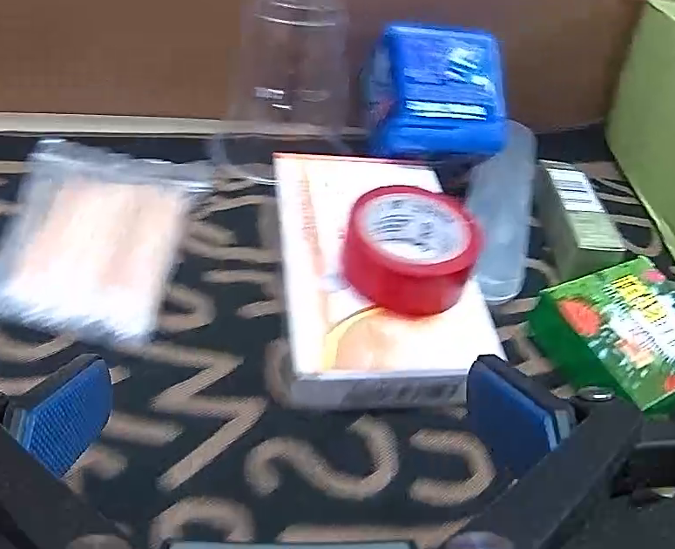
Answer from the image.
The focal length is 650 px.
A string stretched from the point at (69, 4) to the point at (434, 80) would measure 17.2 centimetres.
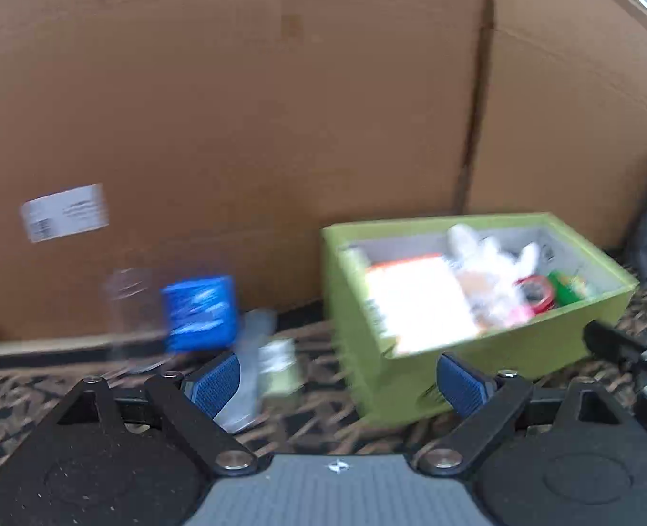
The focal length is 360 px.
A string stretched from the point at (345, 382) to the point at (570, 348) would measure 21.6 centimetres.
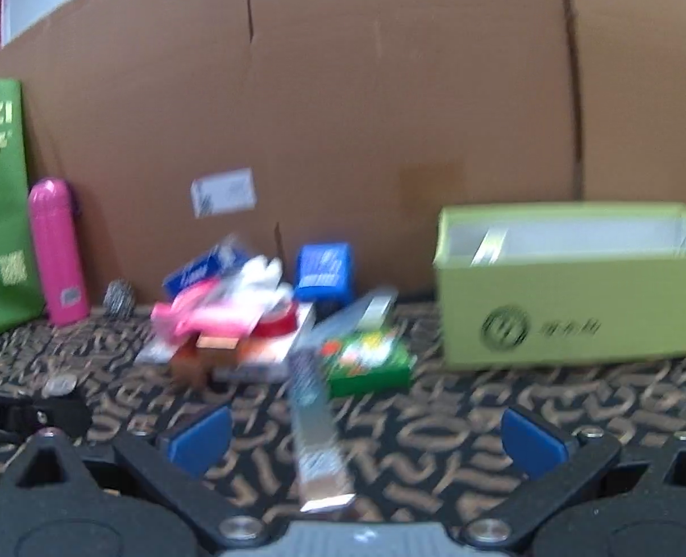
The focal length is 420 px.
A string stretched from the point at (340, 189) to the point at (230, 135) would measure 14.1 centimetres.
